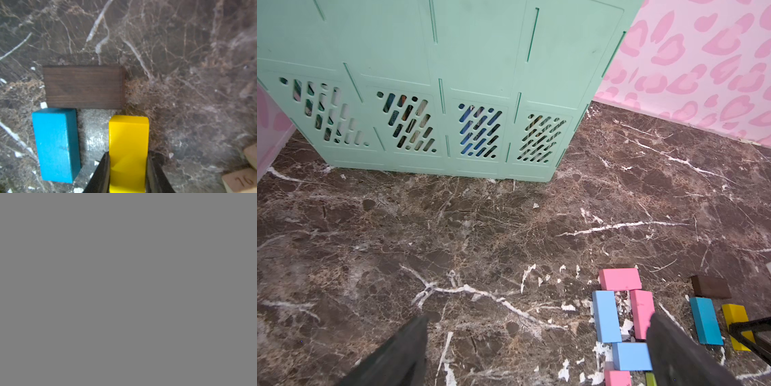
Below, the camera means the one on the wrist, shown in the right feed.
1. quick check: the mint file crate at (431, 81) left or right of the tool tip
left
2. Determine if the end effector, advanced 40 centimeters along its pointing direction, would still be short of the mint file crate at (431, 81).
no
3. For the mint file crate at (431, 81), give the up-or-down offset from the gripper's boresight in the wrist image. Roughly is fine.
up by 8 centimeters
